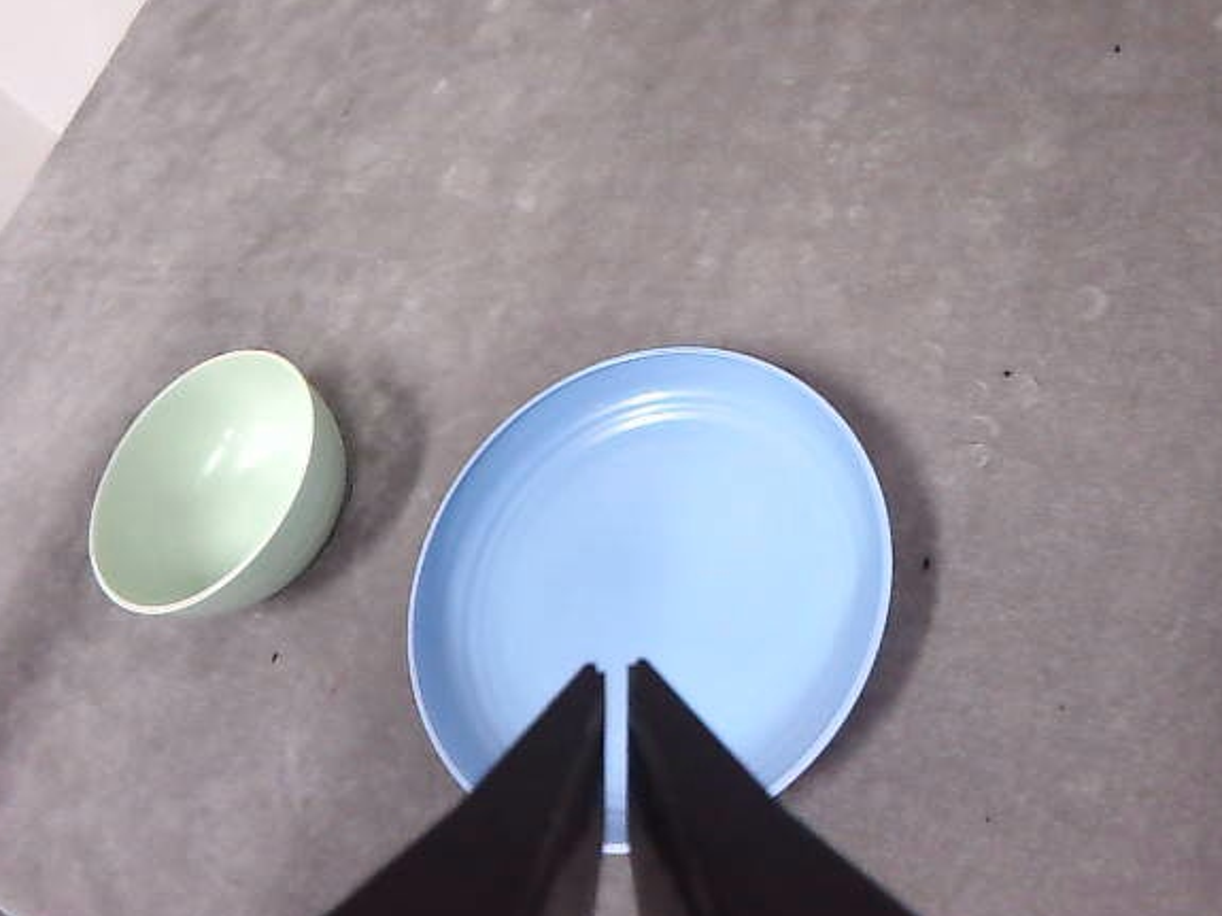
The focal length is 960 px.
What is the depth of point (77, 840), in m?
0.46
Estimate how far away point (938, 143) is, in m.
0.42
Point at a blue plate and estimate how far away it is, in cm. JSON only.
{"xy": [672, 511], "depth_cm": 39.5}
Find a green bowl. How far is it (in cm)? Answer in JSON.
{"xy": [219, 498], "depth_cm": 52.0}
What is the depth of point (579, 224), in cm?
49.6
